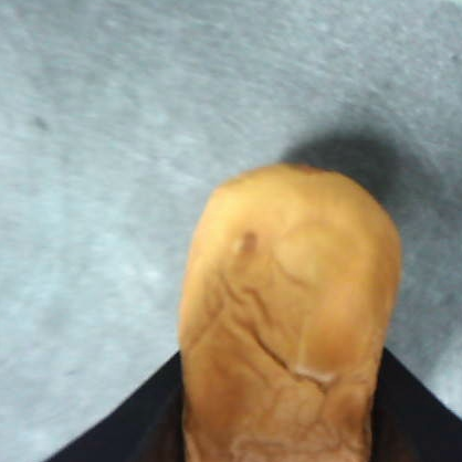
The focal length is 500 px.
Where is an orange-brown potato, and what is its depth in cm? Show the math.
Location: (293, 276)
Edge pixels: (180, 323), (380, 353)
Size in the image = √((380 − 180)² + (353 − 323)²) = 202 px
Actual size ≈ 3.8 cm
Distance = focal length × actual size ÷ size in the image = 500 × 3.8 ÷ 202 = 9.4 cm
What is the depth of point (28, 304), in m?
0.169
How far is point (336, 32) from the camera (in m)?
0.129
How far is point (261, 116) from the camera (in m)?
0.138
